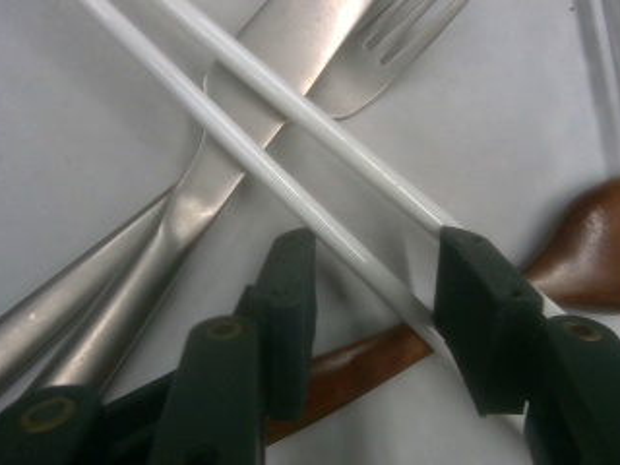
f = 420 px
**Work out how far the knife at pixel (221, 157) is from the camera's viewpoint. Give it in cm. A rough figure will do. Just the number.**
10

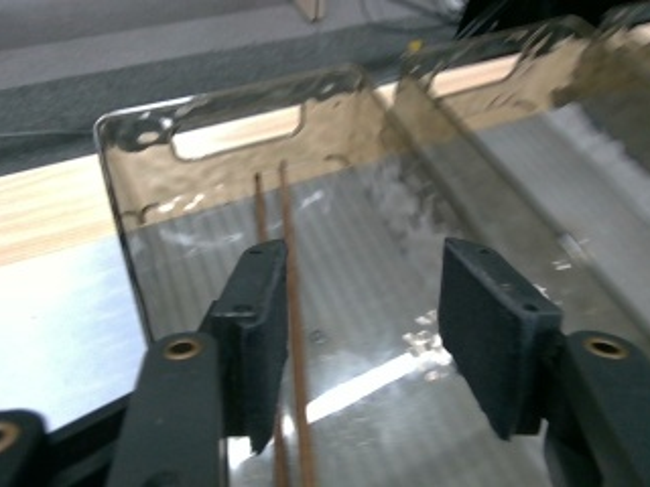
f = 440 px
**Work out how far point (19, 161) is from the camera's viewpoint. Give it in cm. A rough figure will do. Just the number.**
120

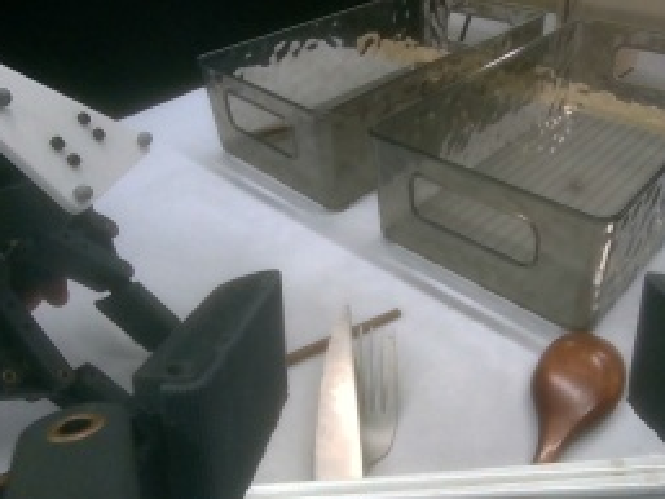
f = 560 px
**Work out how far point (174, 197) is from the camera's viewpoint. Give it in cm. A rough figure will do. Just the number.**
45

